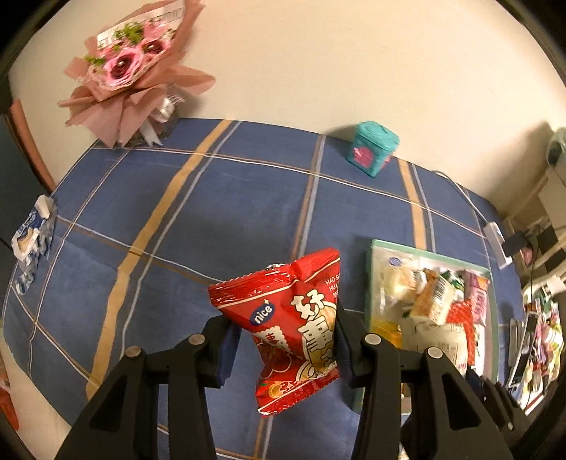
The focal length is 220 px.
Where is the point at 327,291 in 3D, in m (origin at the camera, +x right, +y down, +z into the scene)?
(0.020, 0.022, 0.096)

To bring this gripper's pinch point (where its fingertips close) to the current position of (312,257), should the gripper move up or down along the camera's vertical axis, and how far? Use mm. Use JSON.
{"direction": "up", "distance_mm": 27}

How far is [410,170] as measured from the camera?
1.403 ft

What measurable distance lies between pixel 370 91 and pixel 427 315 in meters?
0.419

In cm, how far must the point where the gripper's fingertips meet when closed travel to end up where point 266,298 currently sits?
4.3

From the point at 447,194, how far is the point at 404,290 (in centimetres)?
35.6

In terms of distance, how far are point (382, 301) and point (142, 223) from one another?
1.174 feet

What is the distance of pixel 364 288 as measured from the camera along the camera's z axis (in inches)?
10.74

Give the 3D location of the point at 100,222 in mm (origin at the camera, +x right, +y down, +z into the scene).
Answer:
(-317, -35, 279)

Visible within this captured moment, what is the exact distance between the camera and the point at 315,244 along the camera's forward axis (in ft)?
0.983

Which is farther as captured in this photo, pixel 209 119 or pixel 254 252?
pixel 209 119

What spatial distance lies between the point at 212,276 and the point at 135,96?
1.006ft

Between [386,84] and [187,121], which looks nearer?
[386,84]

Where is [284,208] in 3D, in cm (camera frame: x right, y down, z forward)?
(0.3, -5.2, 32.5)

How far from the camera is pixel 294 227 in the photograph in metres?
0.310

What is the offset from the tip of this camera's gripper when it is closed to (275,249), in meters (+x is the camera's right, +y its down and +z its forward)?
(-0.009, -0.026, 0.159)

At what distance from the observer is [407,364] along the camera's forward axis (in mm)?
63

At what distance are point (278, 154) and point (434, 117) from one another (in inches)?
14.50

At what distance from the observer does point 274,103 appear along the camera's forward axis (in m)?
0.408

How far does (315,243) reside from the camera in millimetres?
300

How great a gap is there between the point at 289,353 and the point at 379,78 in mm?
478

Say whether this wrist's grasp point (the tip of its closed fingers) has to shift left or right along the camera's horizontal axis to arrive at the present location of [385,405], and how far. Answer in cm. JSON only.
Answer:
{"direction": "right", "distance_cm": 2.9}

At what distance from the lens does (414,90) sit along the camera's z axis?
0.304 meters

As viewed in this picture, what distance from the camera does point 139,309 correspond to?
22.5cm

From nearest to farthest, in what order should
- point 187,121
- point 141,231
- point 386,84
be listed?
point 141,231, point 386,84, point 187,121

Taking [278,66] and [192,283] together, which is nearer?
[192,283]

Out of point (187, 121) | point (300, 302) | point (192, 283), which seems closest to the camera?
point (300, 302)
